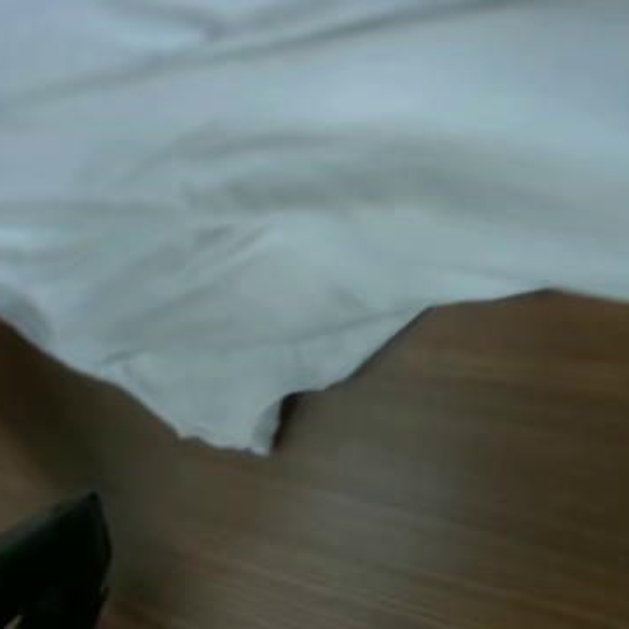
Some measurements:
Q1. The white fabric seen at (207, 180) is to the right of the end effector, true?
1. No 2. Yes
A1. 1

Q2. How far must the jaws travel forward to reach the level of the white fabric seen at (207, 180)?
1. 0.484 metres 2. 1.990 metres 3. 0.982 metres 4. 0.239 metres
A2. 4

